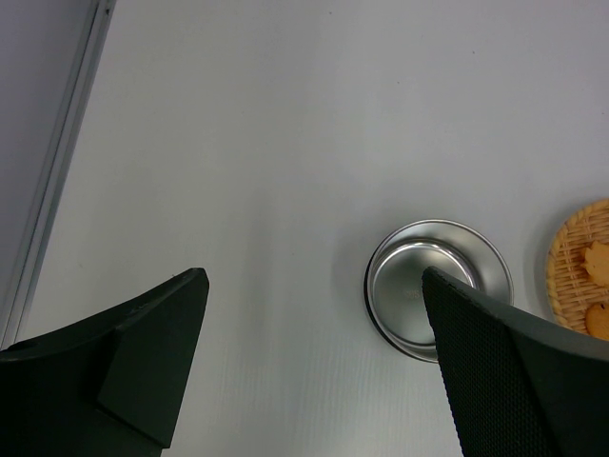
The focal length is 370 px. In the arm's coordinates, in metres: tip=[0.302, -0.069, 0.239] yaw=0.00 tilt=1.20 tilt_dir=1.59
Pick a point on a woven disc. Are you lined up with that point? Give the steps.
Woven disc: at (572, 292)
Spot straight below the gripper: (322, 322)
Offset right in the picture: about 0.232 m
Offset up in the picture: about 0.025 m
Picture right, in the arm's axes = (cos(yaw), sin(yaw)) = (cos(0.00), sin(0.00)) = (1.000, 0.000)
Picture up, in the arm's axes = (-sin(yaw), cos(yaw)) = (0.000, 1.000)
Move = offset right * picture right + offset up * picture up = 0.232 * (1.000, 0.000) + 0.025 * (0.000, 1.000) = (0.232, 0.025) m
New position = tip + move = (0.302, -0.069) + (0.232, 0.025) = (0.534, -0.044) m
Length of the move = sqrt(0.232^2 + 0.025^2) = 0.233 m
Lined up (within 0.02 m)? 0.233 >= 0.02, so no
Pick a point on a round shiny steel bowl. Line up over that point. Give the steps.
Round shiny steel bowl: at (447, 245)
Spot straight below the gripper: (322, 322)
Offset right in the picture: about 0.121 m
Offset up in the picture: about 0.071 m
Picture right, in the arm's axes = (cos(yaw), sin(yaw)) = (cos(0.00), sin(0.00)) = (1.000, 0.000)
Picture up, in the arm's axes = (-sin(yaw), cos(yaw)) = (0.000, 1.000)
Move = offset right * picture right + offset up * picture up = 0.121 * (1.000, 0.000) + 0.071 * (0.000, 1.000) = (0.121, 0.071) m
New position = tip + move = (0.302, -0.069) + (0.121, 0.071) = (0.423, 0.002) m
Length of the move = sqrt(0.121^2 + 0.071^2) = 0.140 m
Lined up already (within 0.02 m)? 0.140 >= 0.02, so no
